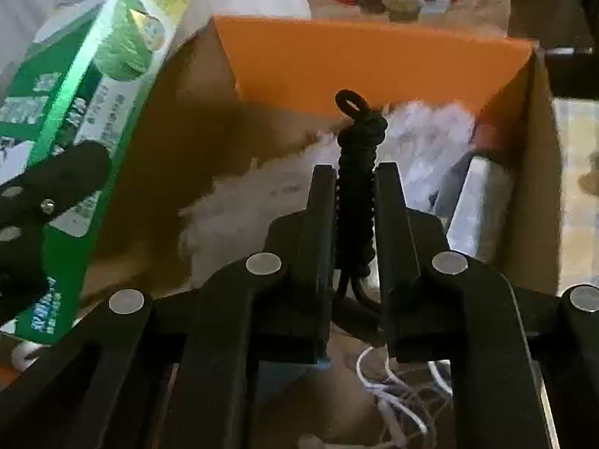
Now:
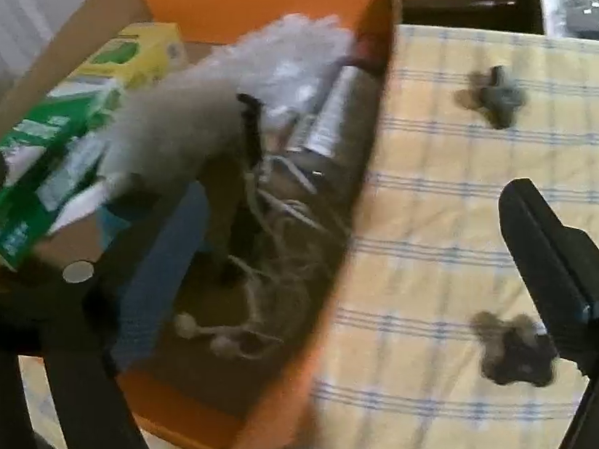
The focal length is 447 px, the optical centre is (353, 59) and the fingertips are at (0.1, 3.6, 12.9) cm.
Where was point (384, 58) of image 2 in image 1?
[515, 148]
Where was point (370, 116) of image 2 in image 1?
[503, 213]
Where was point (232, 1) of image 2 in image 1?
[338, 74]
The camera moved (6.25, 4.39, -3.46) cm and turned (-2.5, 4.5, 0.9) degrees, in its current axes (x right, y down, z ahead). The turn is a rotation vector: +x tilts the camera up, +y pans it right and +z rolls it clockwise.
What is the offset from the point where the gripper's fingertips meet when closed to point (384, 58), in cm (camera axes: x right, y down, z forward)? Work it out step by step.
Same point in image 1: (515, 148)
Lens distortion: too large to triangulate
Depth ≈ 32.4 cm
Right of the camera = (x − centre x) × depth ÷ focal length = (384 − 353) × 32.4 ÷ 447 = 2.2 cm
Down from the camera = (y − centre y) × depth ÷ focal length = (58 − 59) × 32.4 ÷ 447 = -0.1 cm
Offset = (right, down, depth) − fingertips = (2.2, -0.1, 32.4) − (0.1, 3.6, 12.9) = (2.1, -3.7, 19.5) cm
Would the fingertips close on that exact spot? no
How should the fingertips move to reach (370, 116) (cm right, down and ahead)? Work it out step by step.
Same point in image 1: (503, 213)
Lens distortion: too large to triangulate
Depth ≈ 29.3 cm
Right of the camera = (x − centre x) × depth ÷ focal length = (370 − 353) × 29.3 ÷ 447 = 1.1 cm
Down from the camera = (y − centre y) × depth ÷ focal length = (116 − 59) × 29.3 ÷ 447 = 3.7 cm
Offset = (right, down, depth) − fingertips = (1.1, 3.7, 29.3) − (0.1, 3.6, 12.9) = (1.0, 0.1, 16.4) cm
Would the fingertips close on that exact spot? no
